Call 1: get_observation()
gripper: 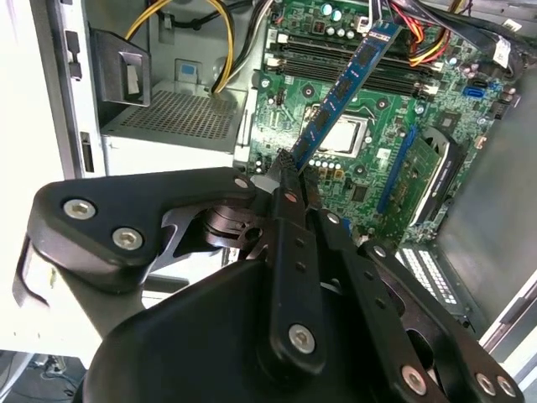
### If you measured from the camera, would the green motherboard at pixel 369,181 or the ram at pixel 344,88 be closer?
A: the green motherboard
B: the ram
B

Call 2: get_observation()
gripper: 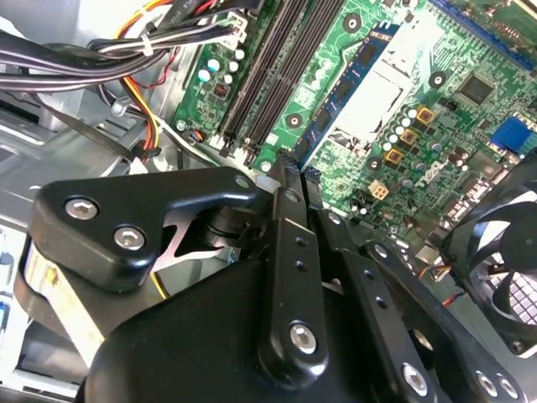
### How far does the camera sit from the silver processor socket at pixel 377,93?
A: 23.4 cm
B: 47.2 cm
A

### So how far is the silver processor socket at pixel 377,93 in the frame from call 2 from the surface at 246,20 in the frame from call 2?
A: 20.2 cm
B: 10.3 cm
B

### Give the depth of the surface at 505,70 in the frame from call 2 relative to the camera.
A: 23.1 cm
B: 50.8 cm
A

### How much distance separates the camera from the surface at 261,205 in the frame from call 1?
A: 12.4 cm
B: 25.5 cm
A

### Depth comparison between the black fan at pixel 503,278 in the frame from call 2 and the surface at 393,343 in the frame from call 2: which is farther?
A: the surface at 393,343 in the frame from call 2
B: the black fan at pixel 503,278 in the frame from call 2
B

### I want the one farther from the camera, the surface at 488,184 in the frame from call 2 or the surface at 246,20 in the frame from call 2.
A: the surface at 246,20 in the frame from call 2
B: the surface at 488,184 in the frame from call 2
B

